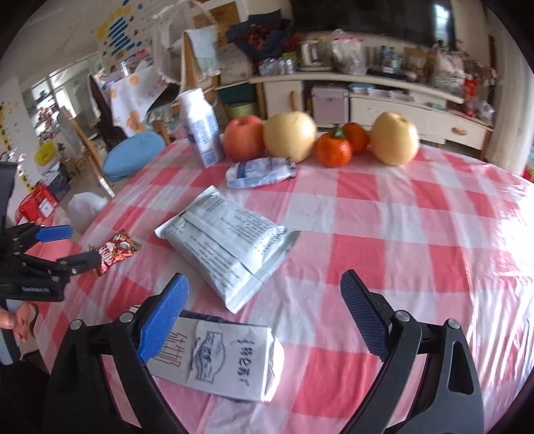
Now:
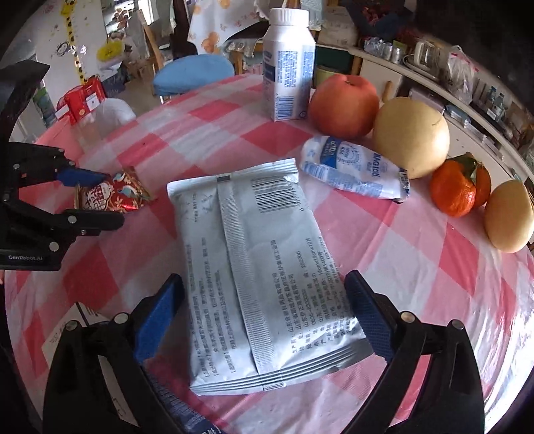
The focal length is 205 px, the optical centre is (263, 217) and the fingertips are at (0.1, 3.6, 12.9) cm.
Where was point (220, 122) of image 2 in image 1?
[173, 182]
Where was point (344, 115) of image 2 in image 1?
[244, 144]
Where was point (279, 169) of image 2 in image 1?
[207, 193]
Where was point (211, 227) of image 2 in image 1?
[191, 230]
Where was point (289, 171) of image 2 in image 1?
[213, 191]
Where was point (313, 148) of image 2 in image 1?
[232, 172]
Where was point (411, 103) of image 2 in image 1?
[277, 117]
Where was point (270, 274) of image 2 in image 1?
[227, 229]
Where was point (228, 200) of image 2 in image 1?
[191, 217]
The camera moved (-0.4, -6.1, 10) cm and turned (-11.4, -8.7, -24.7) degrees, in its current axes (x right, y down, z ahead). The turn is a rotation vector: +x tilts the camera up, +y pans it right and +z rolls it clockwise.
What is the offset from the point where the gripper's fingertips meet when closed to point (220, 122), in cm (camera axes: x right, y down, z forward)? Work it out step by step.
Same point in image 1: (173, 182)
Lens distortion: too large to triangulate
Depth ≈ 22.2 cm
Right of the camera ≈ -5.2 cm
Down from the camera ≈ -11.5 cm
Offset = (right, down, depth) − fingertips = (-5.2, -11.5, 22.2) − (0.1, 3.6, 12.9) = (-5.3, -15.1, 9.3) cm
Between the fingers? no
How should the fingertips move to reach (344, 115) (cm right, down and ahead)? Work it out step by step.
Same point in image 1: (244, 144)
Lens distortion: too large to triangulate
Depth ≈ 16.6 cm
Right of the camera ≈ 7.7 cm
Down from the camera ≈ -9.7 cm
Offset = (right, down, depth) − fingertips = (7.7, -9.7, 16.6) − (0.1, 3.6, 12.9) = (7.6, -13.3, 3.7) cm
Between the fingers? no
